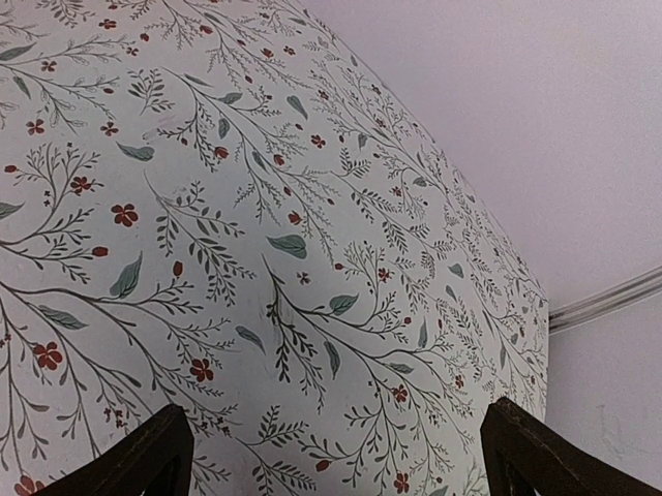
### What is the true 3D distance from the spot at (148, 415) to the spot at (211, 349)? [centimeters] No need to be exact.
It's about 6 cm.

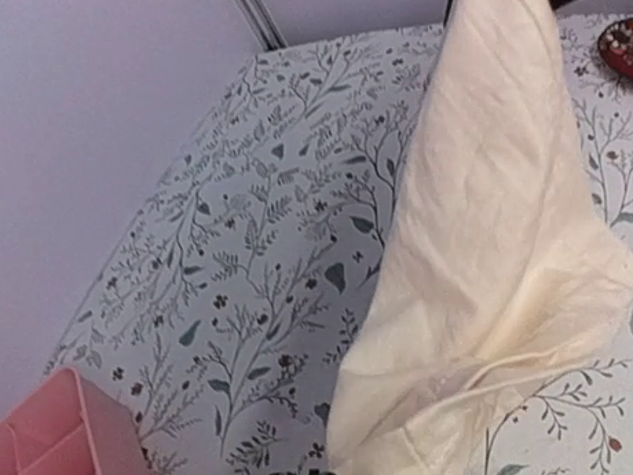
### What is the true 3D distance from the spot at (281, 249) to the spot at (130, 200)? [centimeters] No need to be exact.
It's about 28 cm.

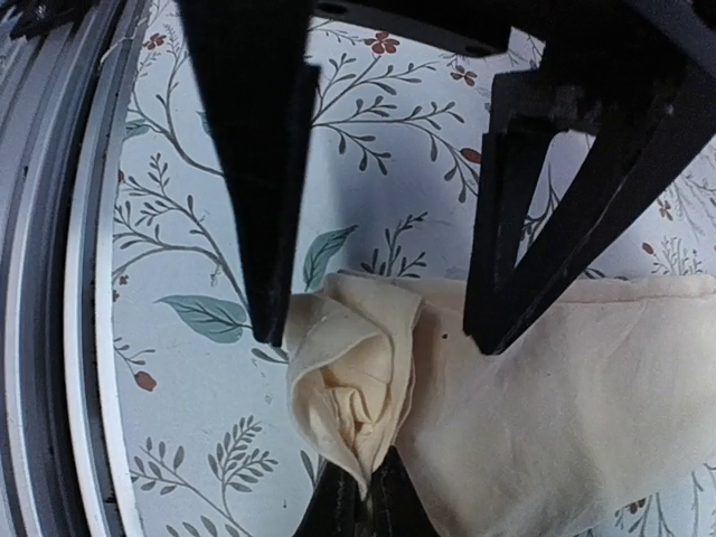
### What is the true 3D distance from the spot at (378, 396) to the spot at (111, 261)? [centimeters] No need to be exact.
It's about 11 cm.

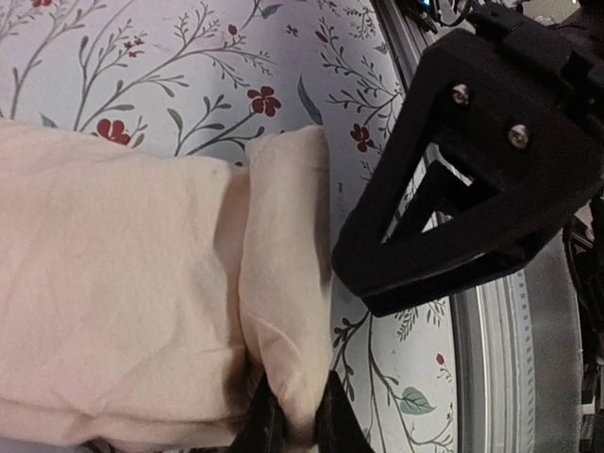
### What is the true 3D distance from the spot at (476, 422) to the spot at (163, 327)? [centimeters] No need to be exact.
It's about 23 cm.

